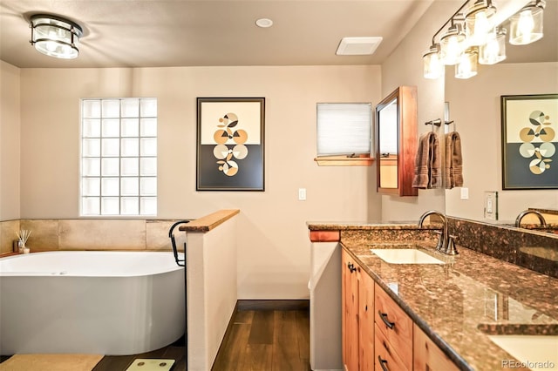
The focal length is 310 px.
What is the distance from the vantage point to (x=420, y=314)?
845mm

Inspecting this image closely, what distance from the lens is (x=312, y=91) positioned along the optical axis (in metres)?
3.24

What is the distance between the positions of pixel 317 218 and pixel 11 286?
2.62m

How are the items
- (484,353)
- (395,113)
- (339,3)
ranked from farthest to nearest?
(395,113), (339,3), (484,353)

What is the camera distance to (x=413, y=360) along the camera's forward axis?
3.04 ft

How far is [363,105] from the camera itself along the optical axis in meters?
3.28

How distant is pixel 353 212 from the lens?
3234mm

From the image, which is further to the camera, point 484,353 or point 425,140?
point 425,140

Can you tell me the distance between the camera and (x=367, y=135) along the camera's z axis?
329cm

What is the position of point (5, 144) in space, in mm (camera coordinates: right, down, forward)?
(-2792, -423, 3133)

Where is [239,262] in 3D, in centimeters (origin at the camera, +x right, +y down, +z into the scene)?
(-42, 82, 324)

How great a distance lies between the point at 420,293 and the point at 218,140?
8.68 feet

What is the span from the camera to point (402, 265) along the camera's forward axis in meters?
1.37

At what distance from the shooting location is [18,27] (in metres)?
2.43

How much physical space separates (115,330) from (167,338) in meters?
0.38

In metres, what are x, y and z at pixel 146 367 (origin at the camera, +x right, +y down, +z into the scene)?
(-0.92, 1.27, 2.14)

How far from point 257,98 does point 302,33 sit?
0.90 m

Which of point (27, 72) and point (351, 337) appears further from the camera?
point (27, 72)

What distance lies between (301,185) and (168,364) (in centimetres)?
194

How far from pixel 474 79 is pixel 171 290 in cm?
247

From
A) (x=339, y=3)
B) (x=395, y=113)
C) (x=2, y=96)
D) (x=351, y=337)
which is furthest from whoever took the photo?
(x=2, y=96)

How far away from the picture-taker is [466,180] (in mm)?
1740

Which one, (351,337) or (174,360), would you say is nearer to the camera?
(351,337)
